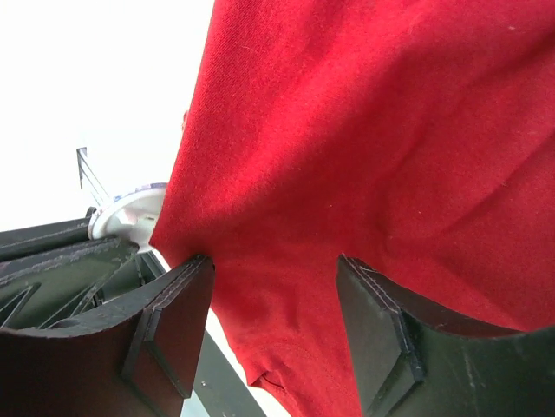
The depth of the spot at pixel 269,31 is 11.3cm.
In this image, the depth of the spot at pixel 81,34 is roughly 48.3cm.
From the camera's viewpoint, the farther of the spot at pixel 44,129 and the spot at pixel 492,93 is the spot at pixel 44,129.
The 3D distance between the spot at pixel 44,129 and the spot at pixel 250,237 comes to 59.6cm.
